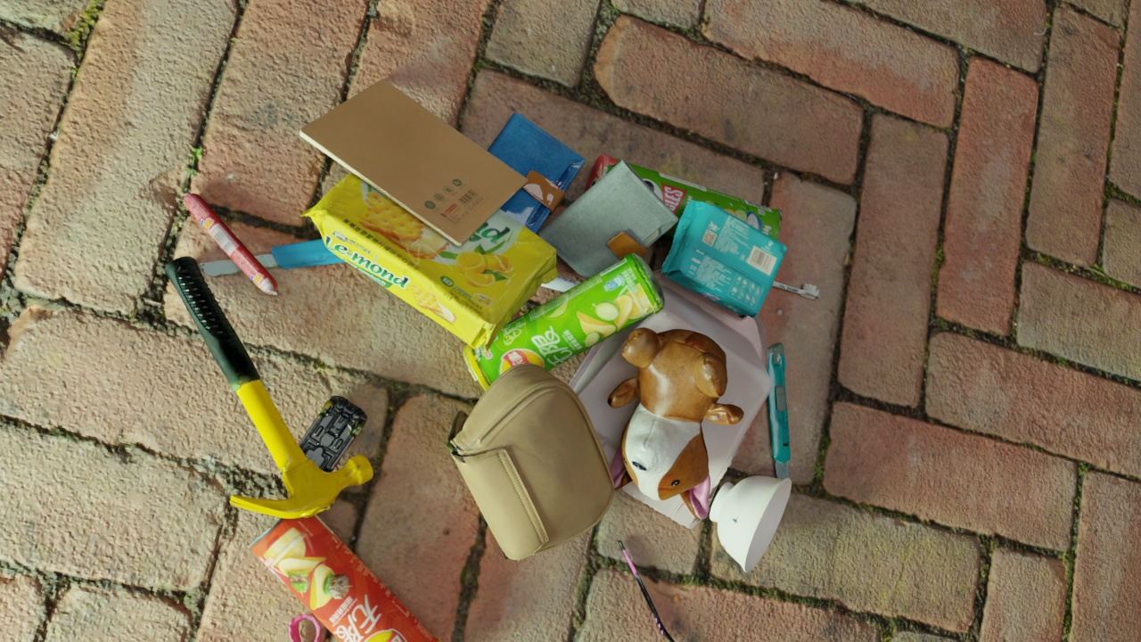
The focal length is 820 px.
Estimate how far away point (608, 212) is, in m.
0.914
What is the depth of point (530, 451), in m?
0.817
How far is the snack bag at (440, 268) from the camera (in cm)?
87.5
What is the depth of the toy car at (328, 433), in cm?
86.3
